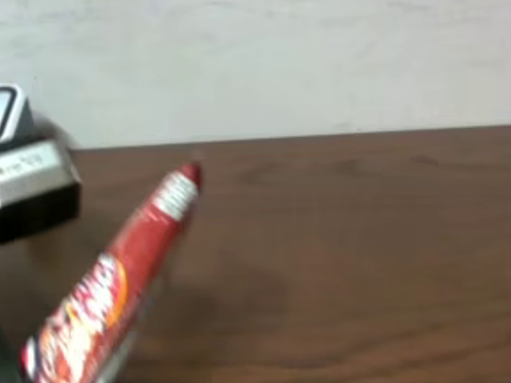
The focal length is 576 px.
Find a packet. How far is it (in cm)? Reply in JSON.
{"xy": [91, 341], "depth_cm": 21.9}
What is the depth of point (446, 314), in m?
0.350
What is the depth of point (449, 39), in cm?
55.1
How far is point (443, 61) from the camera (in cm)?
56.2
